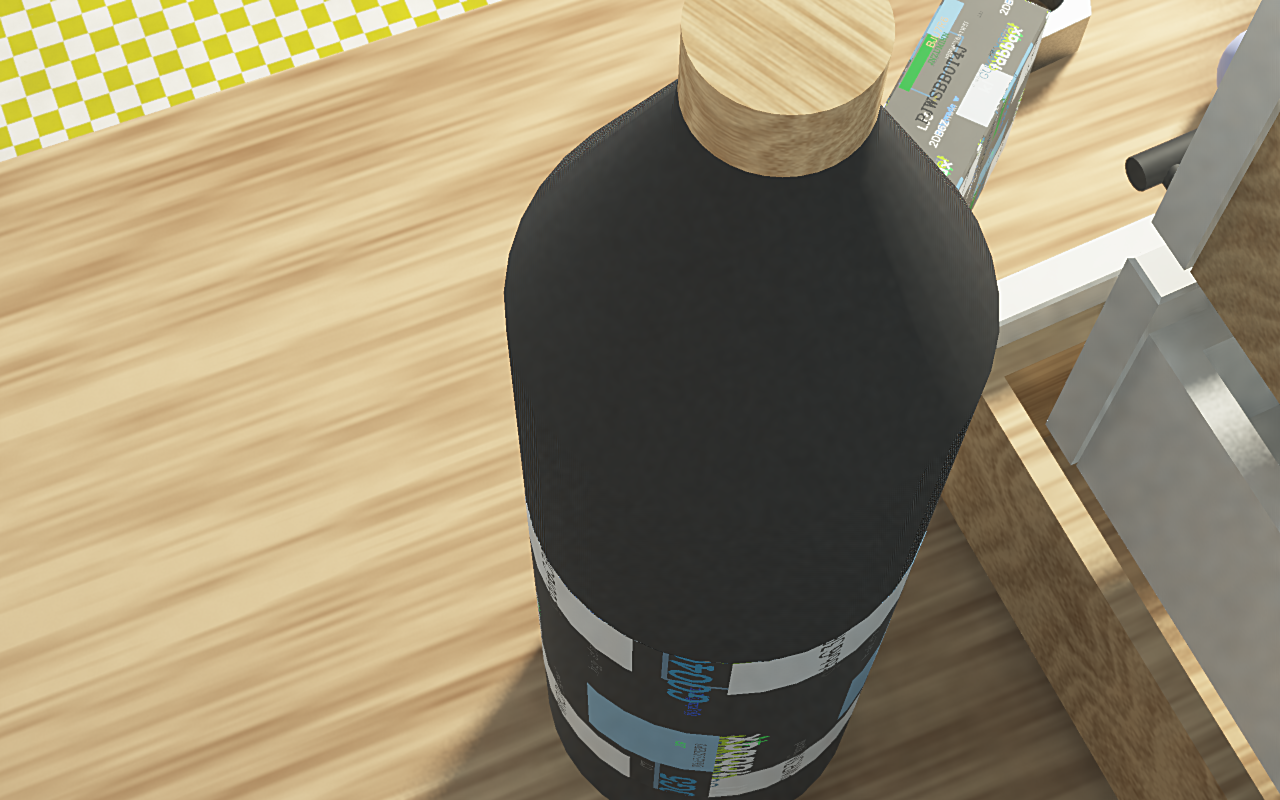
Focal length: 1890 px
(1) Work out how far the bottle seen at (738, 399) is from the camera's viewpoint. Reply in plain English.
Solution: The camera depth at the bottle seen at (738, 399) is 30.1 cm.
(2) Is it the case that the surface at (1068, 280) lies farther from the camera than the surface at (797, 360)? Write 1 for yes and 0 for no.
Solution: 1
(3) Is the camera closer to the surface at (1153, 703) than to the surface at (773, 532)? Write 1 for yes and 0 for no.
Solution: 0
